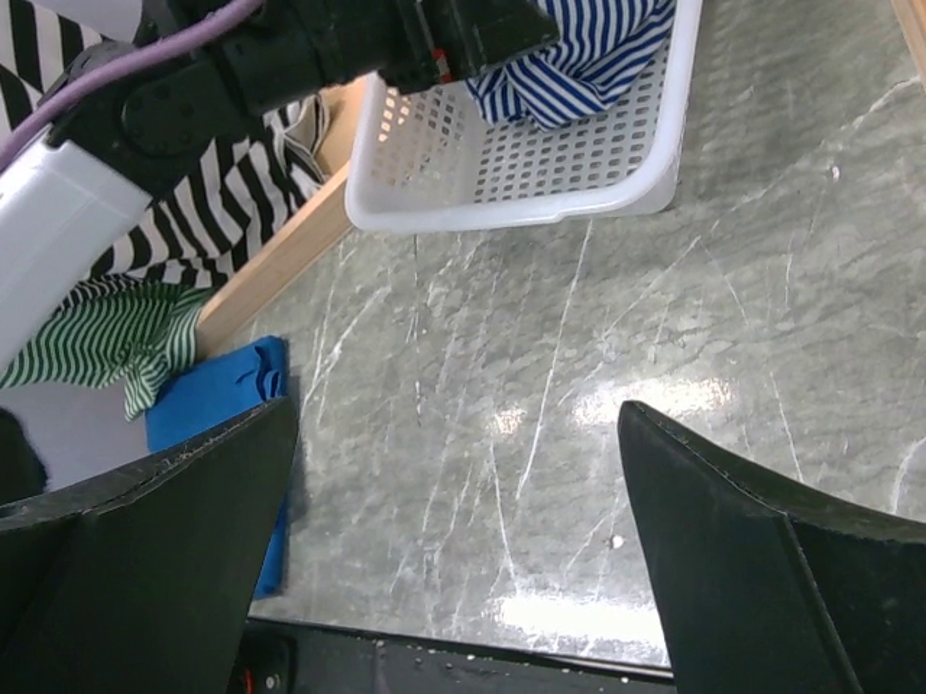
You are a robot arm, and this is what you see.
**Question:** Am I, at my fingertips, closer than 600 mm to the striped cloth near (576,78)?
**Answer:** yes

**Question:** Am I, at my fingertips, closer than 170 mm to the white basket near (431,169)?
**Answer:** no

